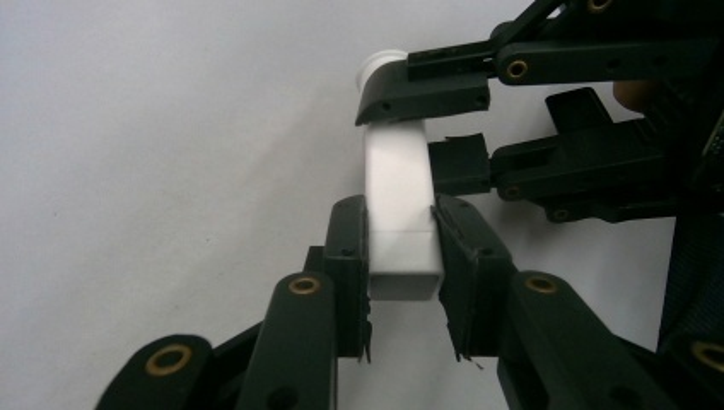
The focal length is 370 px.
Give me the depth of the point at (514, 243). Use cm. The distance from the camera to the point at (514, 243) is 17.2 centimeters.
How far is the point at (318, 40) from where the picture was taken? Use cm. Seen from the camera, the point at (318, 40) lies at a depth of 21.6 centimeters.
What's the distance to the point at (251, 282) from the camera position? Use cm. From the viewpoint of this photo, the point at (251, 282) is 14.6 centimeters away.
Report the depth value at the point at (342, 140). Use cm. From where the picture was taken, the point at (342, 140) is about 18.5 centimeters away.
What is the direct line distance between the point at (514, 243) and the point at (245, 311)? Use cm. distance from the point at (514, 243) to the point at (245, 311) is roughly 12.2 centimeters
depth from camera for the point at (245, 311)
Use cm. The distance between the lens and the point at (245, 311) is 14.1 centimeters.
What depth would a depth sensor at the camera report for the point at (649, 209)? Use cm. Seen from the camera, the point at (649, 209) lies at a depth of 12.6 centimeters.
Where along the depth axis is the point at (332, 19), counting from the camera? Use cm. From where the picture was taken, the point at (332, 19) is about 22.6 centimeters away.
